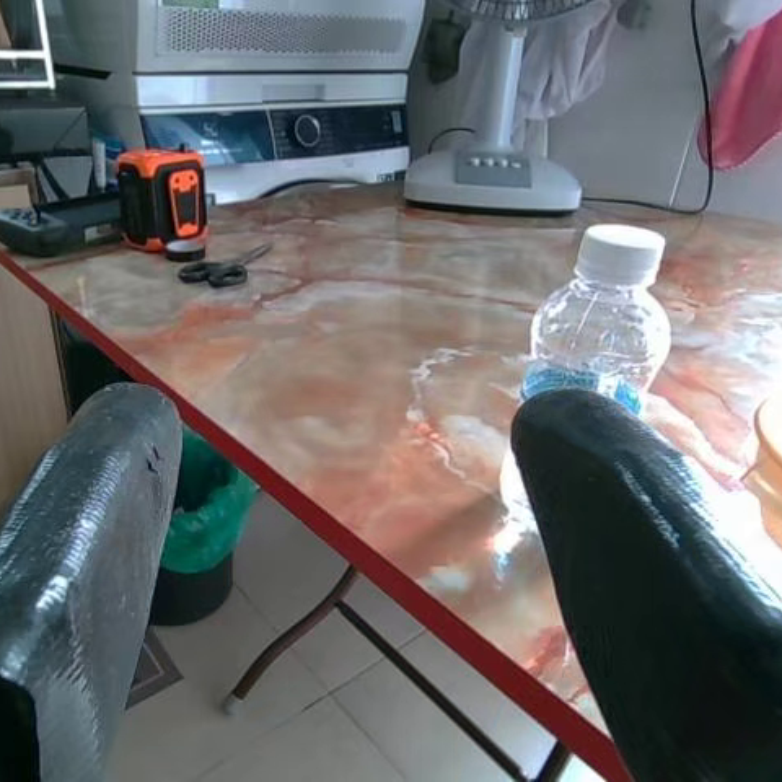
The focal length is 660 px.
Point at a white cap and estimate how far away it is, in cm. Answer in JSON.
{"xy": [618, 253], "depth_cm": 24.8}
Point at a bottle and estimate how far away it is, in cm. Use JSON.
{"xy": [600, 333], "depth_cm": 26.0}
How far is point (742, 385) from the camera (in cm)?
43.2
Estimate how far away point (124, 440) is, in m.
0.081
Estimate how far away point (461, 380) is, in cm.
43.1
